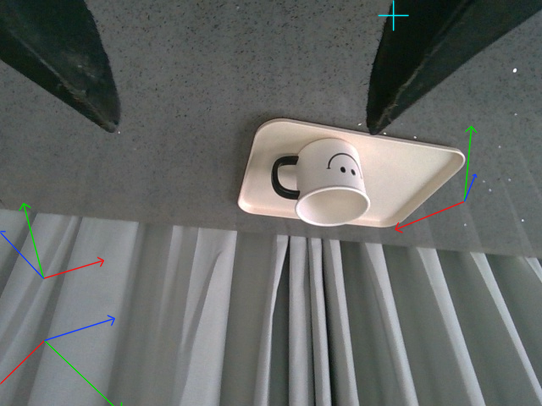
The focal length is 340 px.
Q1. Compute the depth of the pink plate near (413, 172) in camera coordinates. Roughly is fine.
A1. 513 mm

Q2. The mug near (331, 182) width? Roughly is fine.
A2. 105 mm

